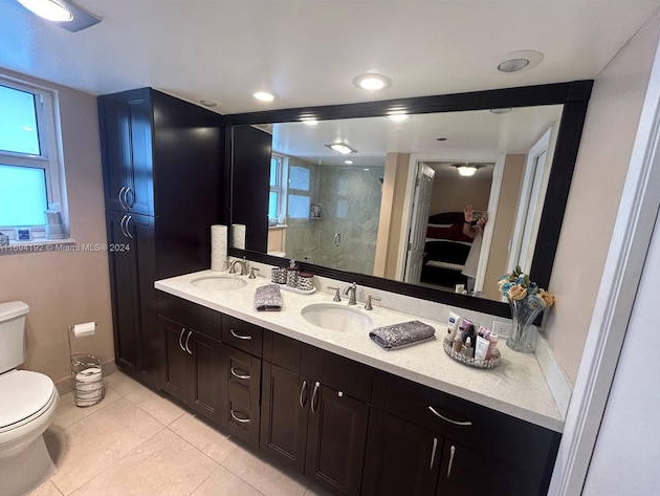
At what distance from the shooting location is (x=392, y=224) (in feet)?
5.73

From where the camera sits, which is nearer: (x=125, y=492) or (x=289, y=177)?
(x=125, y=492)

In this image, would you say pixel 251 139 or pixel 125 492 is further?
pixel 251 139

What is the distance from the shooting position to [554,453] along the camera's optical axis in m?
0.91

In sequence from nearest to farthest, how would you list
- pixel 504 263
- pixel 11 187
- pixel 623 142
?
pixel 623 142, pixel 504 263, pixel 11 187

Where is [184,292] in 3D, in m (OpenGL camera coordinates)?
(-0.90, -0.27, -1.73)

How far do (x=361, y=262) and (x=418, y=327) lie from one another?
0.59m

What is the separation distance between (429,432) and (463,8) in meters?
1.46

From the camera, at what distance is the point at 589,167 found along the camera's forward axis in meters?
1.07

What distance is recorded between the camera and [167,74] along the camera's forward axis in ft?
4.81

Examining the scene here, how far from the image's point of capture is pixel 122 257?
2.05 m

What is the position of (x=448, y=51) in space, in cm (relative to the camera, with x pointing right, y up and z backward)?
(45, 74, -104)

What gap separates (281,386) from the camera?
4.73 feet

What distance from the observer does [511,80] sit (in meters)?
1.22

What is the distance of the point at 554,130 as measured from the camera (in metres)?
1.26

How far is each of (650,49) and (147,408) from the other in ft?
9.77

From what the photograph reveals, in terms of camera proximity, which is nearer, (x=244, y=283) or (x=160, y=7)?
(x=160, y=7)

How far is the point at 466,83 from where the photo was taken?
129 cm

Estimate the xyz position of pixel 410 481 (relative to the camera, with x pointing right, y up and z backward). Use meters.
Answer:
(0.34, -0.98, -1.17)

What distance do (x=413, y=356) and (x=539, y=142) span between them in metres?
1.18

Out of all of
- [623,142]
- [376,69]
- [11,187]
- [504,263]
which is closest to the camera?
[623,142]

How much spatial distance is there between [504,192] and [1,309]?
2828mm

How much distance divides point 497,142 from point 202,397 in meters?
2.27
